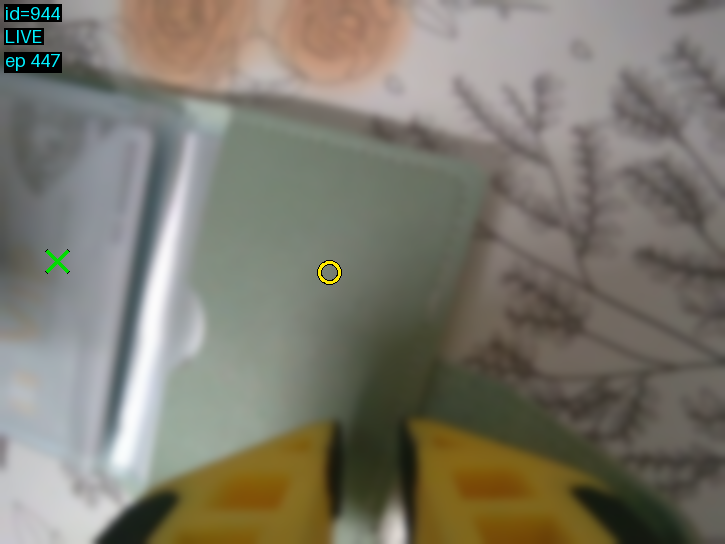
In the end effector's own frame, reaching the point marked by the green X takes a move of 0.080 m left, 0.026 m up and 0.034 m forward.
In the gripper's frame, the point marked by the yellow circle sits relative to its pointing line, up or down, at 0.030 m up.
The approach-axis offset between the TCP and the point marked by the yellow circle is 0.018 m.
